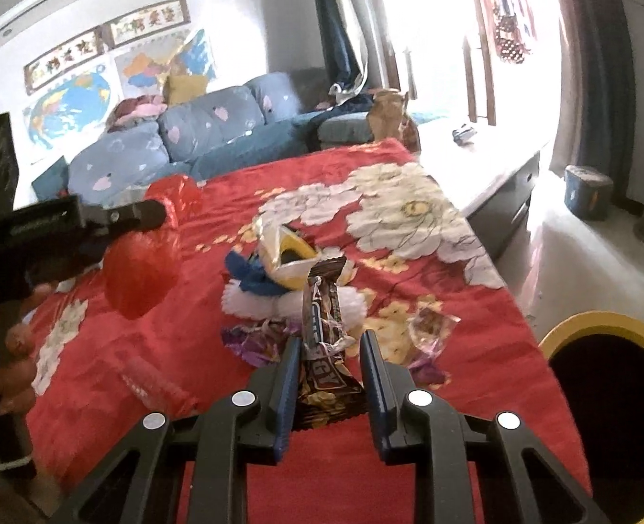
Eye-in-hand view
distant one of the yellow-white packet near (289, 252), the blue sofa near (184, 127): blue sofa
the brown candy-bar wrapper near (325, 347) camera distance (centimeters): 11.3
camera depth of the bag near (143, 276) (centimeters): 13.9
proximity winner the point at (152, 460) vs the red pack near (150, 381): point at (152, 460)
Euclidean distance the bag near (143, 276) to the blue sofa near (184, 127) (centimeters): 267.2
